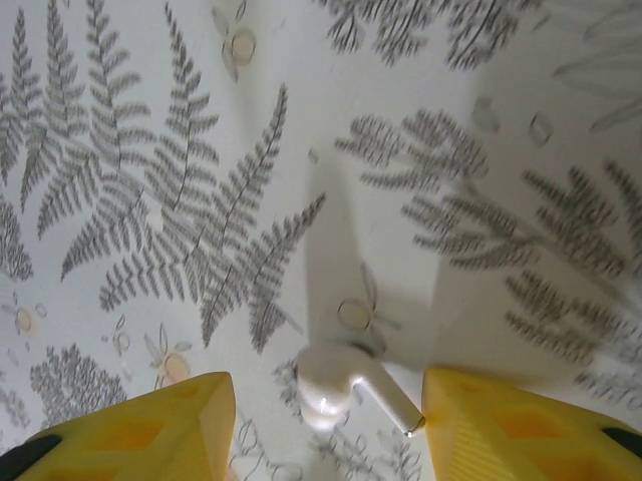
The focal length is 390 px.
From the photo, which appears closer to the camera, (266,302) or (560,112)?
(560,112)

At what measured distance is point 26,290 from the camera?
0.155 metres

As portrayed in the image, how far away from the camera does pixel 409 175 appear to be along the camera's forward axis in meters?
0.088

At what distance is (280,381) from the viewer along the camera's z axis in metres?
0.112

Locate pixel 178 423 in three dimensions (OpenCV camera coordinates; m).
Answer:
(-0.025, 0.032, 0.067)

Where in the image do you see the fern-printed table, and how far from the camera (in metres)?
(201,150), 0.110 metres

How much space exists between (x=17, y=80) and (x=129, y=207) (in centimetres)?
6.5

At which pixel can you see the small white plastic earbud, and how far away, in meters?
(346, 393), 0.100 meters

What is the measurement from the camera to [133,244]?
12.6 centimetres

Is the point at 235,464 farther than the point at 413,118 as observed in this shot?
Yes

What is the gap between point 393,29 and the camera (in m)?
0.084

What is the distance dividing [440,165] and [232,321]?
7.3 cm

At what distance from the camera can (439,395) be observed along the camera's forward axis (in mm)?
81

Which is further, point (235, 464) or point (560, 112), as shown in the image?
point (235, 464)

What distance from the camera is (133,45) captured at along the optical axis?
0.113m

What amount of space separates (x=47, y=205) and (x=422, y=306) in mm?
136

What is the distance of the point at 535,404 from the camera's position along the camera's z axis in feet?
0.234

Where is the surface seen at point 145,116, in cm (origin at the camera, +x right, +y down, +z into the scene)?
(-5.3, -3.7, 11.5)

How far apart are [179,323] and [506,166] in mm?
103
